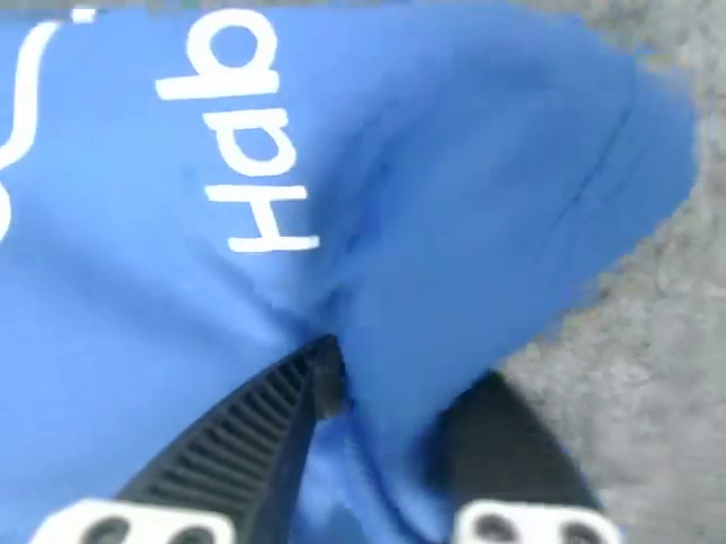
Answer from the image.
- I'd like the distance from the camera to point (665, 431).
(A) 26 mm
(B) 127 mm
(C) 75 mm
(D) 45 mm
- B
- Point (678, 31) is how far from the camera?
(A) 421 mm
(B) 869 mm
(C) 99 mm
(D) 204 mm
- C
- Which is more close to camera, point (324, 373) or point (523, 498)?
(A) point (523, 498)
(B) point (324, 373)
- A
- In this picture, how far from the camera is point (330, 389)?
(A) 194 mm
(B) 120 mm
- B
- What's the range from the camera to point (290, 392)?
(A) 109 mm
(B) 39 mm
(C) 66 mm
- A
- Would you say point (483, 521) sits under 40 mm away from the camera?
(A) Yes
(B) No
- B
- What's the distance between point (290, 392) and point (678, 31)?
(A) 64 mm
(B) 106 mm
(C) 174 mm
- B
